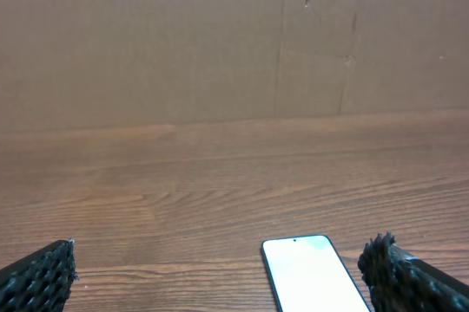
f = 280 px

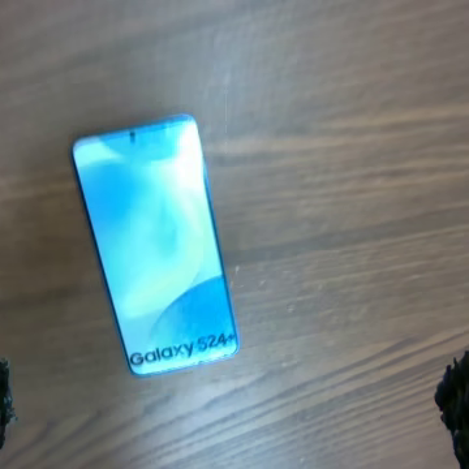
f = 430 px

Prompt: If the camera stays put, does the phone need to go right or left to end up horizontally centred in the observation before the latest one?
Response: Left

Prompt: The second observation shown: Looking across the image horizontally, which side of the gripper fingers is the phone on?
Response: Left

